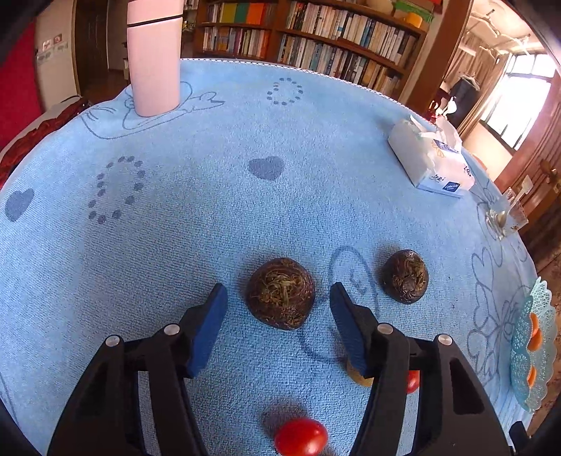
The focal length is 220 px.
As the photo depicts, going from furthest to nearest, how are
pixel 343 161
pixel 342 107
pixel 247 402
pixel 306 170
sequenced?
pixel 342 107, pixel 343 161, pixel 306 170, pixel 247 402

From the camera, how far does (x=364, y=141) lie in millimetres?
239

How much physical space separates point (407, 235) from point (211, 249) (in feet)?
0.545

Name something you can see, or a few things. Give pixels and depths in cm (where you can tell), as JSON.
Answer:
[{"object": "white tissue pack", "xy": [435, 165], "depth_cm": 19.1}, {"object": "red cherry tomato", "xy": [301, 437]}, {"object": "pink thermos", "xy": [154, 56]}, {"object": "tan round fruit", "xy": [356, 375]}, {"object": "pale teal lattice basket", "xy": [522, 361]}, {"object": "bookshelf", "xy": [316, 42]}]

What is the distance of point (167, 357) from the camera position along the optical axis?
5.7cm

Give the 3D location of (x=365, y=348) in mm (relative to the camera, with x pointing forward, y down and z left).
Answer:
(67, 43, -32)

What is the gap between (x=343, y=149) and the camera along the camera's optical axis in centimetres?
21.7

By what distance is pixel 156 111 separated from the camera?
204 mm

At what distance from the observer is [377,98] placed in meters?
0.289

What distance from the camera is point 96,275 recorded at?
0.097m

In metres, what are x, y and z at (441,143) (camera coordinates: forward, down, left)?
(0.203, -0.114, -0.212)

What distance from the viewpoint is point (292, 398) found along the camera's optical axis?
94 mm

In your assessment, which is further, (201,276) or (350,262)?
(350,262)

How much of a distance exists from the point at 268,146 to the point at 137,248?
14.4 centimetres

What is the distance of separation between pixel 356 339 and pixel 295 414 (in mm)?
64

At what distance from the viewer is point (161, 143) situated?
16.6cm

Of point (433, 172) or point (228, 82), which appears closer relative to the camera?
point (433, 172)

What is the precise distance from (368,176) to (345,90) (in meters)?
0.186
